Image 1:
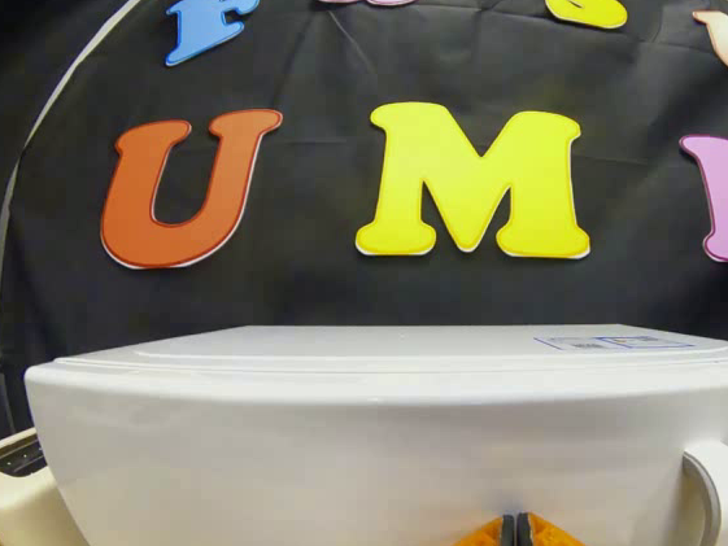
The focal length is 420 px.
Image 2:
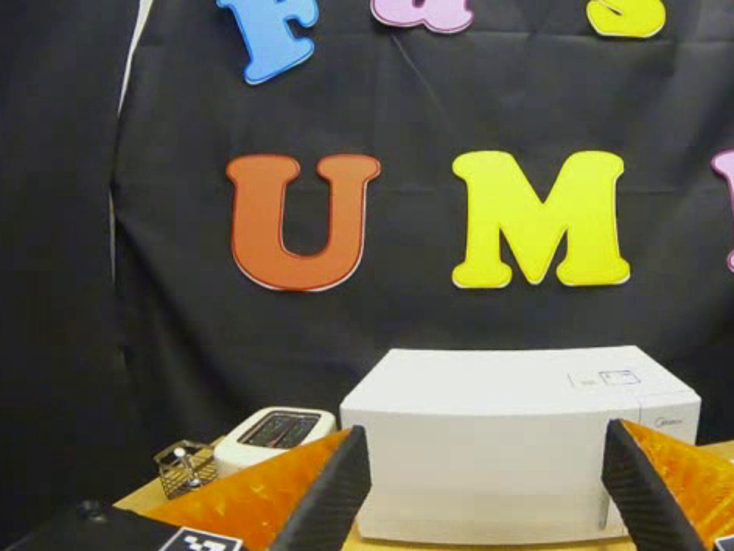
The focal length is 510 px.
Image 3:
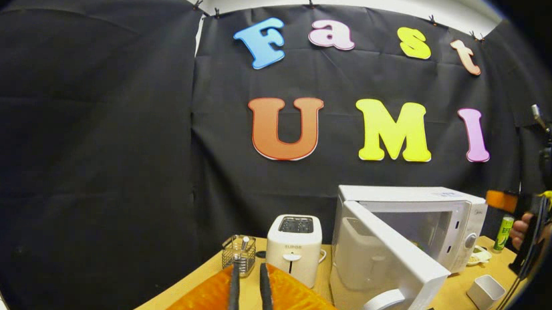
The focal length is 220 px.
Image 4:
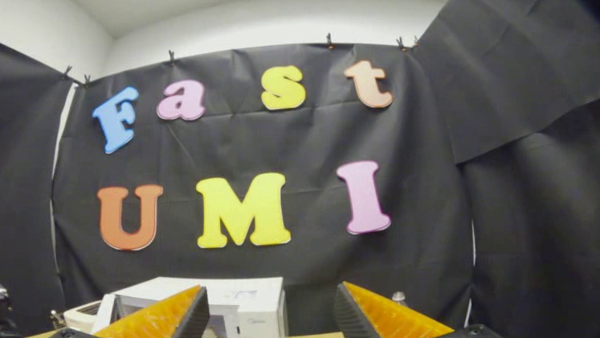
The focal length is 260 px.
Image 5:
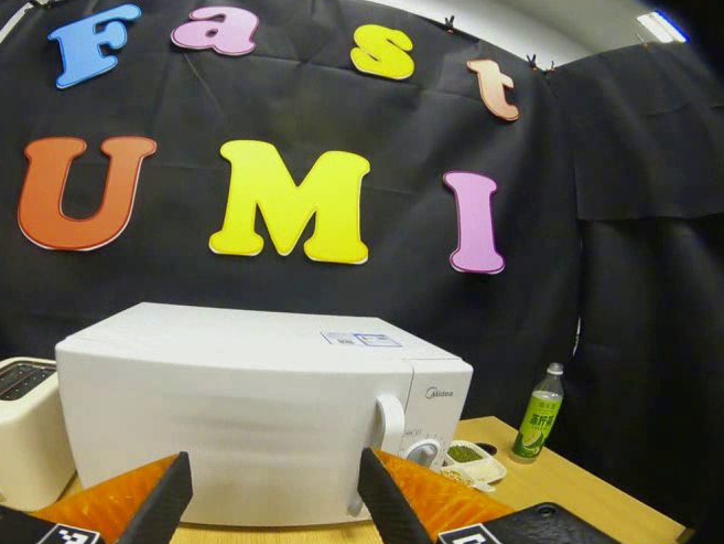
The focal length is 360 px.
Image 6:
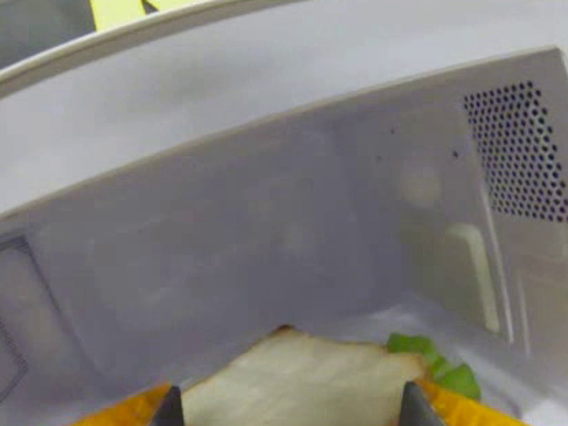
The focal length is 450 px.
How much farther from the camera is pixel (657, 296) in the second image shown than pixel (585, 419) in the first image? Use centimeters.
70.0

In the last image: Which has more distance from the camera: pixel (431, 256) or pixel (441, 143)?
pixel (431, 256)

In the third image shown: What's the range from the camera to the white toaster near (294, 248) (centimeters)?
37.6

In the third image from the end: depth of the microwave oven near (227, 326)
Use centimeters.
44.9

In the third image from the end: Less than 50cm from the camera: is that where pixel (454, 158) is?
No.

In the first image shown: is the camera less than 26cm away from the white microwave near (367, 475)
Yes.

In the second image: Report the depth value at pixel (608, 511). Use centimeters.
46.8

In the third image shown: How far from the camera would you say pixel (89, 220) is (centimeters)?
43.9

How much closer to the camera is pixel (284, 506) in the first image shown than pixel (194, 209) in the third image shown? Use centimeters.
66.9

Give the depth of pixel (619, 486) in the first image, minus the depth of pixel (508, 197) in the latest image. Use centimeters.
-6.8

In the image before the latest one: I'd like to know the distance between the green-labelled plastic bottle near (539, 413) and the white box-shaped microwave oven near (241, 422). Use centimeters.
47.9

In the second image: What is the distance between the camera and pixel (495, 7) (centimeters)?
86.0

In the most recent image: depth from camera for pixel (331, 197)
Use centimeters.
40.0

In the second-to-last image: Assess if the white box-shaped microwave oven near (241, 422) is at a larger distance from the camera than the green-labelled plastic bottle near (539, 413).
No.

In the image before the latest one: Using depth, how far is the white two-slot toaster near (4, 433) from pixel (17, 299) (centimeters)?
47.4

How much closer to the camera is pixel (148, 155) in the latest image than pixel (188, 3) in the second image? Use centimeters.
84.9

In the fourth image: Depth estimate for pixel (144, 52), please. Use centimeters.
151.1

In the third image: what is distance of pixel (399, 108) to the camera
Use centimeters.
79.0

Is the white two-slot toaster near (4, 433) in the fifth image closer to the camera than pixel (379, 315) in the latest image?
Yes.

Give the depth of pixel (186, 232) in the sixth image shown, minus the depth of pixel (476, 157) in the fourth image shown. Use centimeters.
-48.1

